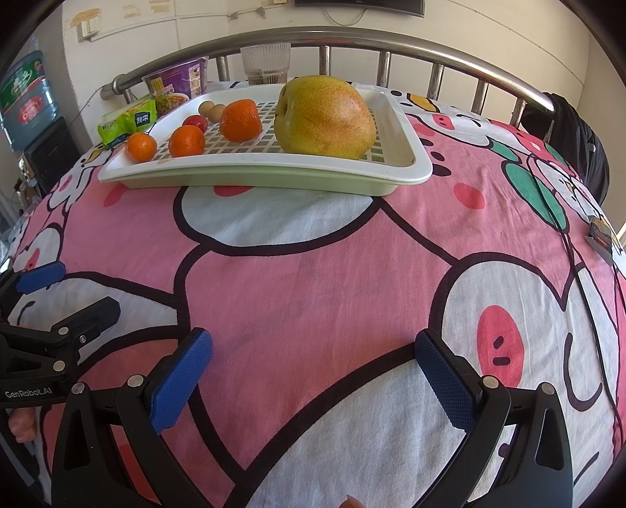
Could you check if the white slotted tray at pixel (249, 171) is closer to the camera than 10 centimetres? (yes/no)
no
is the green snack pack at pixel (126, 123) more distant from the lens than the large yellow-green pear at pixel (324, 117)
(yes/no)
yes
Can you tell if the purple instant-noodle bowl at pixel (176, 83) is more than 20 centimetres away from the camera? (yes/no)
yes
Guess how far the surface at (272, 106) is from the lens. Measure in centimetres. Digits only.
28.8
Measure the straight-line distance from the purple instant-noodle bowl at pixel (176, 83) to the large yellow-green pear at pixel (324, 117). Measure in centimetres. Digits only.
35.5
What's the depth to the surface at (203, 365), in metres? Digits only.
0.098
